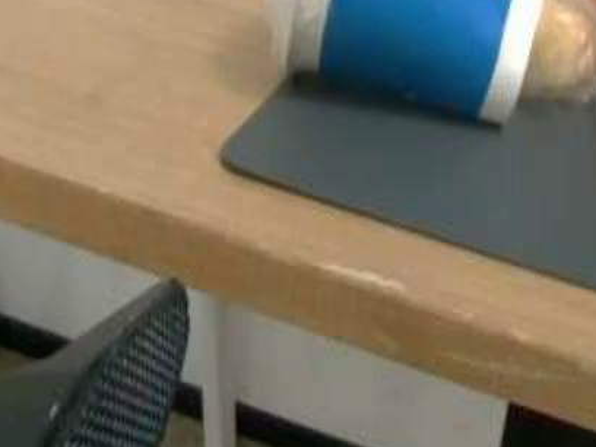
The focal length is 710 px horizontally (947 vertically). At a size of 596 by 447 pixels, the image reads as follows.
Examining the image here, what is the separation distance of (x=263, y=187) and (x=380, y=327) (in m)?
0.067

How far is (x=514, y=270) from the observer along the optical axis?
249 millimetres

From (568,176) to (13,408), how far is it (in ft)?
0.861

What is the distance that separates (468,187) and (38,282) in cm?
110.4

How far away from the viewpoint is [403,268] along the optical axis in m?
0.246

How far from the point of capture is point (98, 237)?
276 millimetres

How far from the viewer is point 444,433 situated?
1.073m

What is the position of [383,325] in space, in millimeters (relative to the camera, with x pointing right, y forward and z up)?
(30, 242, -26)

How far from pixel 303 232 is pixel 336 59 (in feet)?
0.297

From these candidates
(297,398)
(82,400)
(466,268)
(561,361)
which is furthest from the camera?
(297,398)

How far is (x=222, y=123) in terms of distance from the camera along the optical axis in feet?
1.044

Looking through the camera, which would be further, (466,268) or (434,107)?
(434,107)

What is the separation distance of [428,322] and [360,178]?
0.067 metres

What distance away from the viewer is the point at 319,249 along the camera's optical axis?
9.93 inches

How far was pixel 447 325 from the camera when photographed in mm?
231

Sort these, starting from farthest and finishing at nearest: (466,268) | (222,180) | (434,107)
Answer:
(434,107) → (222,180) → (466,268)

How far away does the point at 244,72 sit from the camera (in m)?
0.360

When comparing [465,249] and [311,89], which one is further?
[311,89]

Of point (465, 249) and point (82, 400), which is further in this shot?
point (465, 249)

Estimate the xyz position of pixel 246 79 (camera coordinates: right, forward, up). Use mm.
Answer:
(-23, 354, 52)

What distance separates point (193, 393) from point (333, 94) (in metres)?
0.940

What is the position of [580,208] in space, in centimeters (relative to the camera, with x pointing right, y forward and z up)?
(11.9, 28.3, 0.4)

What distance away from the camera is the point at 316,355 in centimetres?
111.3
